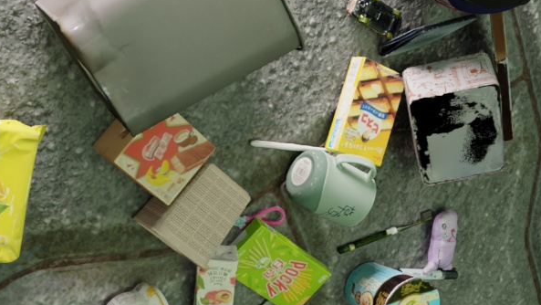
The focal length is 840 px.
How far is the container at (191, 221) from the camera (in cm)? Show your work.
Edge pixels: (221, 170), (166, 244)
Real size: about 11.8 cm
Size in pixels = sqrt((221 - 166)^2 + (244 - 170)^2) = 92 px
Depth = focal length * real size / size in pixels = 840 * 11.8 / 92 = 107.7 cm
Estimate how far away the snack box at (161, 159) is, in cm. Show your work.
Edge pixels: (113, 120), (189, 182)
Real size: about 11.8 cm
Size in pixels = sqrt((189 - 113)^2 + (182 - 120)^2) = 98 px
Depth = focal length * real size / size in pixels = 840 * 11.8 / 98 = 101.1 cm
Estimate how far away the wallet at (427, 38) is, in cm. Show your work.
Edge pixels: (379, 51), (475, 18)
Real size: about 14.4 cm
Size in pixels = sqrt((475 - 379)^2 + (51 - 18)^2) = 102 px
Depth = focal length * real size / size in pixels = 840 * 14.4 / 102 = 118.6 cm
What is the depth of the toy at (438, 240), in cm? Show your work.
Edge pixels: (447, 209), (437, 269)
Real size: about 9.9 cm
Size in pixels = sqrt((447 - 437)^2 + (269 - 209)^2) = 61 px
Depth = focal length * real size / size in pixels = 840 * 9.9 / 61 = 136.3 cm
